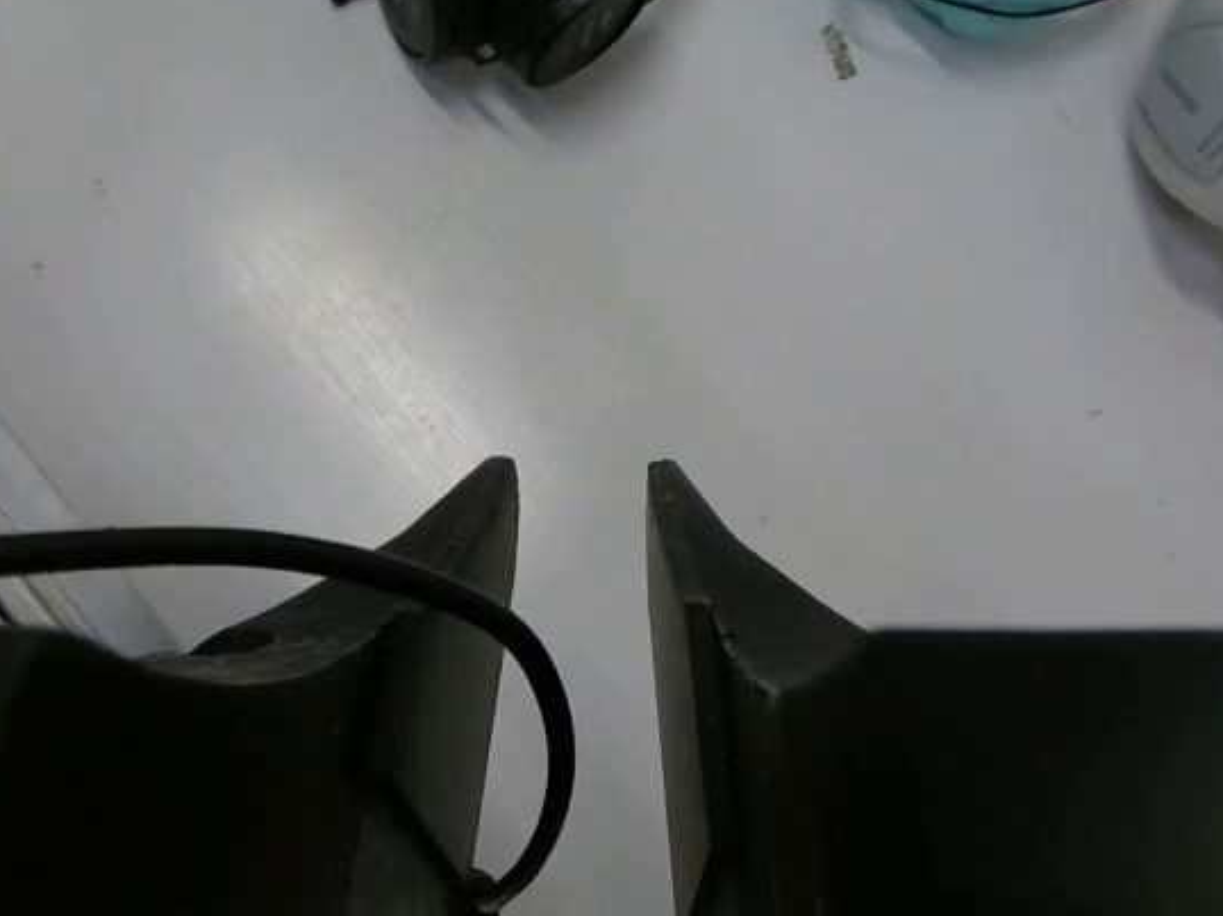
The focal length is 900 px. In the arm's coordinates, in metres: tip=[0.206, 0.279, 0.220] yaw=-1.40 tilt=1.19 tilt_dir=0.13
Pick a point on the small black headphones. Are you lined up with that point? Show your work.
Small black headphones: pixel (551, 17)
Where the gripper would land if lowered straight down: (553, 579)
Gap right in the image ≈ -0.008 m
Gap up in the image ≈ 0.209 m
Image right, in the arm's axes = (cos(yaw), sin(yaw)) = (cos(-1.40), sin(-1.40)) = (0.170, -0.985)
Image up, in the arm's axes = (-sin(yaw), cos(yaw)) = (0.985, 0.170)
Move = gap right · image right + gap up · image up = -0.008 · (0.170, -0.985) + 0.209 · (0.985, 0.170) = (0.205, 0.043) m
Goal = tip + move = (0.206, 0.279) + (0.205, 0.043) = (0.411, 0.322) m
Distance to move = √(0.205² + 0.043²) = 0.209 m
Lined up (within 0.02 m)? 0.209 ≥ 0.02, so no
